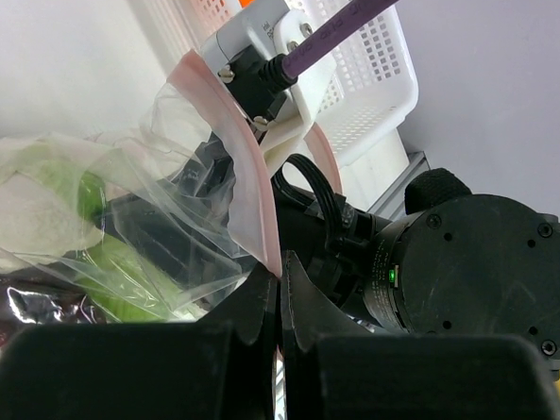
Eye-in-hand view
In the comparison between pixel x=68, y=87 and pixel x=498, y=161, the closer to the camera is pixel x=68, y=87.
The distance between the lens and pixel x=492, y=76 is 566 mm.
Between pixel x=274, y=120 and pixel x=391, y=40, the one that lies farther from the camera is pixel x=391, y=40.
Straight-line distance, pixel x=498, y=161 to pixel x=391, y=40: 298 mm.
